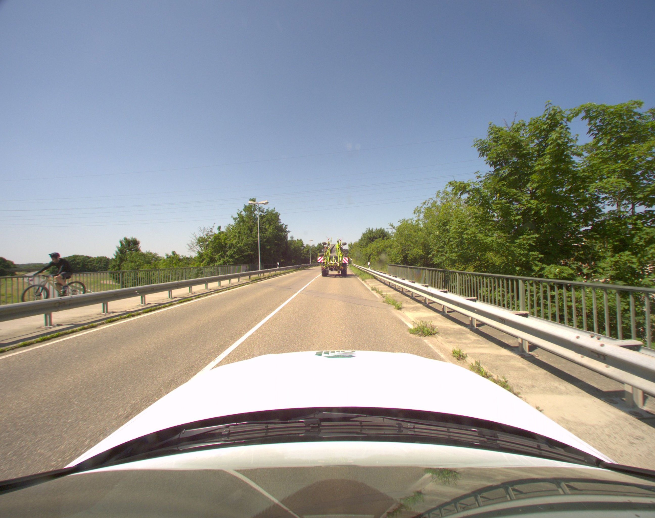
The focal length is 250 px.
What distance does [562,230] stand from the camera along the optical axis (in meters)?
7.58

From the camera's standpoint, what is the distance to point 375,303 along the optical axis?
8.37m

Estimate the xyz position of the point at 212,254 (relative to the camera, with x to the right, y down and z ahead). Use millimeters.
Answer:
(-13841, -377, 28291)

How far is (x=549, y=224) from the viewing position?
263 inches

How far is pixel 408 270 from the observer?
1245 centimetres

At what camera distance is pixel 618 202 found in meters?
6.84

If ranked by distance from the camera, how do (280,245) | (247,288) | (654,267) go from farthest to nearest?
(280,245)
(247,288)
(654,267)

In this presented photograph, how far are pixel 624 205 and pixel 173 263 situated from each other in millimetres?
41597

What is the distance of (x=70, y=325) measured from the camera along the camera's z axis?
18.2 feet

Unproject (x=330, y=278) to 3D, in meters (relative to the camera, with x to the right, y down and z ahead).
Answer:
(-0.12, 1.69, 20.05)

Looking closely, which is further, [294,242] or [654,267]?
[294,242]

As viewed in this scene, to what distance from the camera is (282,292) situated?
11.4m

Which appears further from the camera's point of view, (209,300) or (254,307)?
(209,300)

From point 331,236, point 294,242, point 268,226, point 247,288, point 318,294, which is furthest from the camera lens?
point 294,242

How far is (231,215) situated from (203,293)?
3667 centimetres

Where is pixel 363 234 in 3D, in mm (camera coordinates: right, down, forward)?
(5345, -3941, 41843)

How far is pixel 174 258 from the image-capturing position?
36429 millimetres

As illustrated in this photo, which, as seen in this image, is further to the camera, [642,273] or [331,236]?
[331,236]

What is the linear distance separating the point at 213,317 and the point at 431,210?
54.0ft

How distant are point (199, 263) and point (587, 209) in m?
31.7

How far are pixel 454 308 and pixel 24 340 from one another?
8274mm

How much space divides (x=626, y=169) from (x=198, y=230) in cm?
3171

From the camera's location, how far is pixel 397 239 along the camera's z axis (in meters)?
15.9
